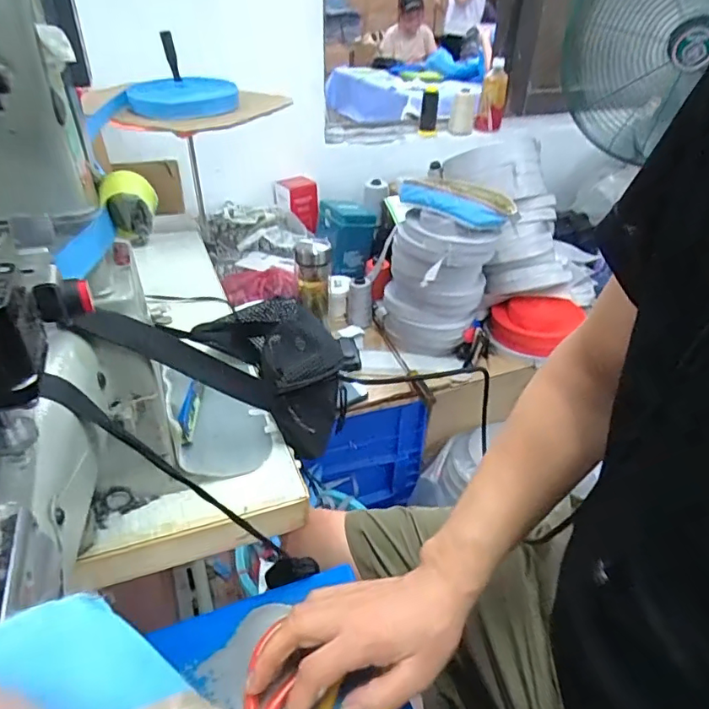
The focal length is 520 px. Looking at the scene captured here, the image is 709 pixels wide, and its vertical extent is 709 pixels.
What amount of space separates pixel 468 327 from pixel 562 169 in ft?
2.987

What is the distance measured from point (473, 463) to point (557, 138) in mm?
1156

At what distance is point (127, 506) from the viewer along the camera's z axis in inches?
17.07

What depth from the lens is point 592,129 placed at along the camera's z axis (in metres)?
1.366

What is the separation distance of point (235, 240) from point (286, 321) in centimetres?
79.2

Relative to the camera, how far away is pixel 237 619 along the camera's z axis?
1.449 ft

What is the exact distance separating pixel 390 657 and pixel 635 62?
1.256 meters

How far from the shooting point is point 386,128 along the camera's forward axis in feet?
4.927

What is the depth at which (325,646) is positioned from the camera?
1.246 feet

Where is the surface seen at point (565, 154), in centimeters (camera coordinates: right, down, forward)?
(67.6, -64.4, 167.2)

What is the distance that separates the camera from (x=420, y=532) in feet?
2.036

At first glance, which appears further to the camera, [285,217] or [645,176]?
[285,217]

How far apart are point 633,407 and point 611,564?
10.0cm

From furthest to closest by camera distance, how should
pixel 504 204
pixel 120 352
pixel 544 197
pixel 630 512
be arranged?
pixel 544 197, pixel 504 204, pixel 120 352, pixel 630 512

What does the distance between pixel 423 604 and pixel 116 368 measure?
29.2 centimetres

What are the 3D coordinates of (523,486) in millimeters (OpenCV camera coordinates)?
(138, 108, 426)

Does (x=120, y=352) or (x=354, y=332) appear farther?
(x=354, y=332)

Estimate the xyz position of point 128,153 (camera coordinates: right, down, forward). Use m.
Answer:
(-0.510, -0.454, 1.175)

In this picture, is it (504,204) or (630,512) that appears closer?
(630,512)

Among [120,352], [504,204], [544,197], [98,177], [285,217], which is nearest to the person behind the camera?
[120,352]

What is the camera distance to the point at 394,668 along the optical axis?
1.237ft

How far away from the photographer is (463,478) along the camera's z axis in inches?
42.95

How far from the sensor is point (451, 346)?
1087 mm
